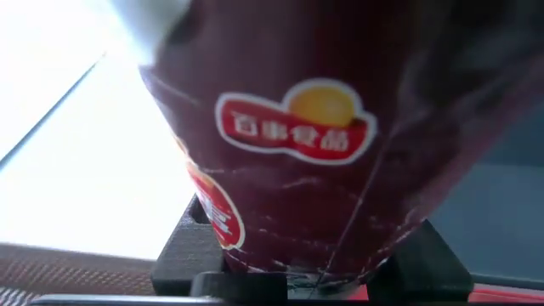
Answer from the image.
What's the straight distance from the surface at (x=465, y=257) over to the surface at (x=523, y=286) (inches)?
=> That's roughly 1.9 inches.
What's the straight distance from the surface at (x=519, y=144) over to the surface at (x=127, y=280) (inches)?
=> That's roughly 19.5 inches.
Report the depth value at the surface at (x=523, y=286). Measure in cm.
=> Depth: 23.9 centimeters.
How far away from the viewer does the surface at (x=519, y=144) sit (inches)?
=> It's 13.3 inches away.
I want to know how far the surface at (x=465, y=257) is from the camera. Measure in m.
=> I'd estimate 0.253 meters.
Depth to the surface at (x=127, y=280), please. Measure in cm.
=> Somewhere near 31.1 centimeters.
